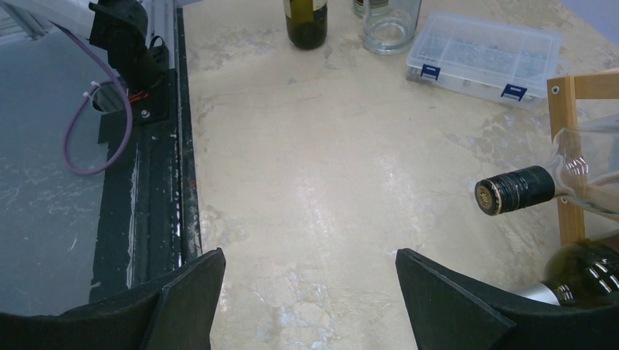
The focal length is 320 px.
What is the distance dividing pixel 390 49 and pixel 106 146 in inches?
19.66

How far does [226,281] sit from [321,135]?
24.1 cm

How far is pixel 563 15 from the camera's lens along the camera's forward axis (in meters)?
0.564

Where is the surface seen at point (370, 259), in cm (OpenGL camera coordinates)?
(6.5, -9.6, -37.4)

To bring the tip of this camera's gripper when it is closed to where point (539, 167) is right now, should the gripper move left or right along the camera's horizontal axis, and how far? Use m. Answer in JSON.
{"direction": "right", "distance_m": 0.172}

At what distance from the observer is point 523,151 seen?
0.429 meters

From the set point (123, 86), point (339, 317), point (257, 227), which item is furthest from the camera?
point (123, 86)

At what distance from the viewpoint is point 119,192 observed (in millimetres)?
453

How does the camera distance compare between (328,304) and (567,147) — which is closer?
(567,147)

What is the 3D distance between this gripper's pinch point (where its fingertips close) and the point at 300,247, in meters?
0.250

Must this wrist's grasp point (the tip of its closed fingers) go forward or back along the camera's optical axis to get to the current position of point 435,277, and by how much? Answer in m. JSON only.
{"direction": "back", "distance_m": 0.045}

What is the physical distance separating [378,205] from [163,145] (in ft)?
1.128

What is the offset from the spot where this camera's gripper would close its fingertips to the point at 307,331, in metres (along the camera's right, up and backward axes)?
(-0.006, -0.129, -0.195)

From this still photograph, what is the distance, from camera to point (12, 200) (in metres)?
0.465

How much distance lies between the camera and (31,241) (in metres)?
0.426

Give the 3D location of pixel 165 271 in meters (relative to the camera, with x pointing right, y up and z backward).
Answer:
(-0.185, -0.115, -0.388)

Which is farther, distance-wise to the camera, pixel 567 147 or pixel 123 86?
pixel 123 86

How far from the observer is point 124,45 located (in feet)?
1.519

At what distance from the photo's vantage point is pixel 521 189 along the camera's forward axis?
0.229m

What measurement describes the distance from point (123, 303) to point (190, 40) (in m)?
0.677

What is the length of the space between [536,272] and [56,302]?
22.13 inches

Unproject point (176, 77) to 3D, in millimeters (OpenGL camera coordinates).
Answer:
(-256, 186, -580)

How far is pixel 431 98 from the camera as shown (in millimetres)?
494

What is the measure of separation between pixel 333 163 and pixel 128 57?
353mm

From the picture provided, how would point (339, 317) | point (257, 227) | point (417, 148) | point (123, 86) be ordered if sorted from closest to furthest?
point (339, 317) < point (257, 227) < point (417, 148) < point (123, 86)

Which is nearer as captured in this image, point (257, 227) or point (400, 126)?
point (257, 227)

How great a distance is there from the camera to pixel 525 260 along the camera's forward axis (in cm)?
35.6
